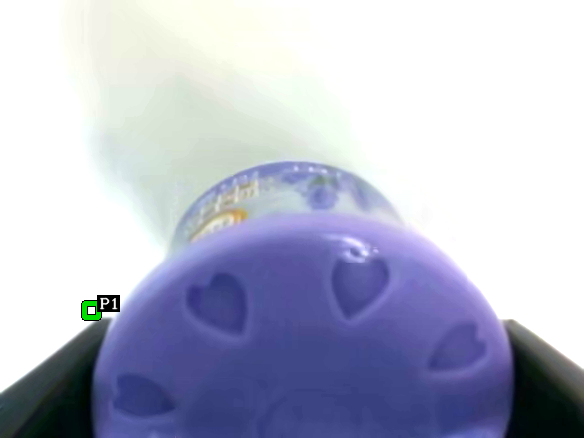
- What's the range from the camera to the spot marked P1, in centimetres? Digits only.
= 16.3
